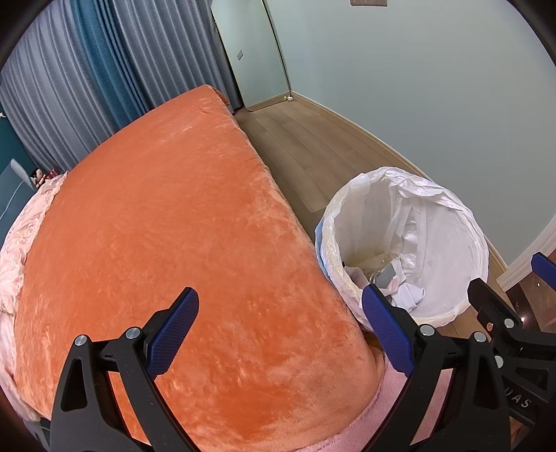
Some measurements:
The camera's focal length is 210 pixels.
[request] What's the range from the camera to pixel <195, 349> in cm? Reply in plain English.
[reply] Pixel <195, 349> is at a depth of 23.7 cm.
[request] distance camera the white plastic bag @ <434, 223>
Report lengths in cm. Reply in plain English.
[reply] The distance between the lens and the white plastic bag @ <434, 223> is 30.9 cm.
